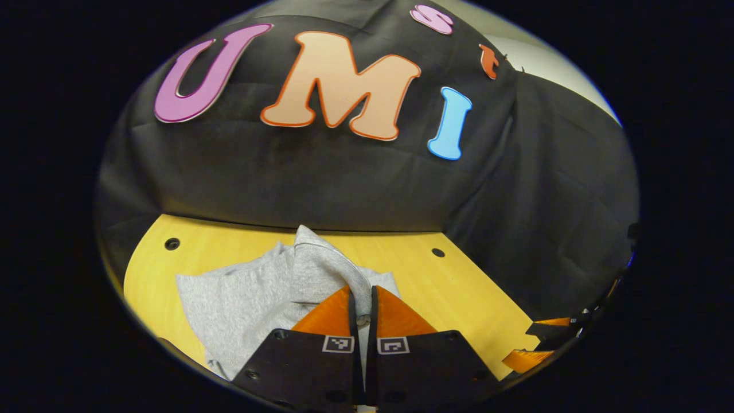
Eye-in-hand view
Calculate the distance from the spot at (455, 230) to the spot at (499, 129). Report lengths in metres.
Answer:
0.544 metres
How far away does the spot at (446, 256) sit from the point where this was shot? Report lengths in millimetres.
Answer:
582 millimetres
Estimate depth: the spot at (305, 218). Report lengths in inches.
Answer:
18.4 inches
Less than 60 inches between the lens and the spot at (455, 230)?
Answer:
Yes
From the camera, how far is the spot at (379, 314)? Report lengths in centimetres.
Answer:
9.5 centimetres
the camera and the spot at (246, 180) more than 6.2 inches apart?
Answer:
Yes
